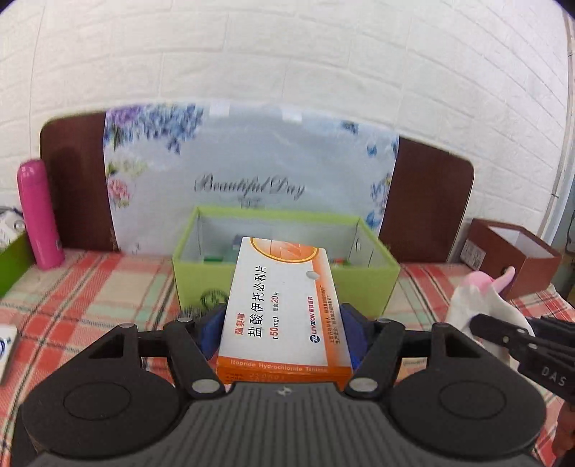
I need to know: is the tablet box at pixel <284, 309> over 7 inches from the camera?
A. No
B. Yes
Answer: A
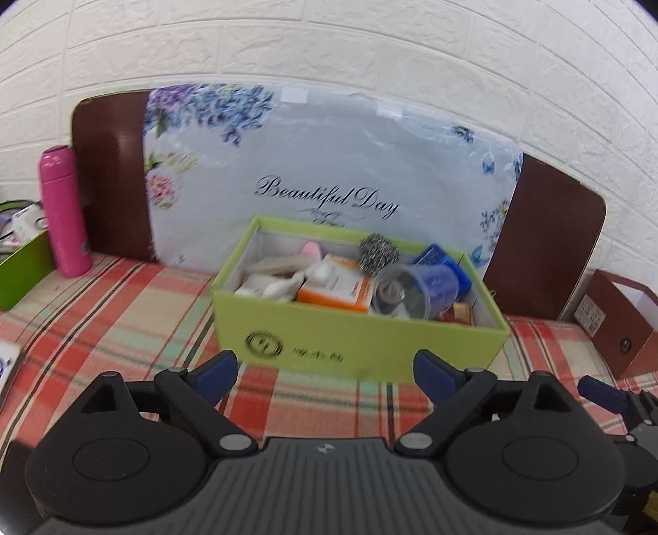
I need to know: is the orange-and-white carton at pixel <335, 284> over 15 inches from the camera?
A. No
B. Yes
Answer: A
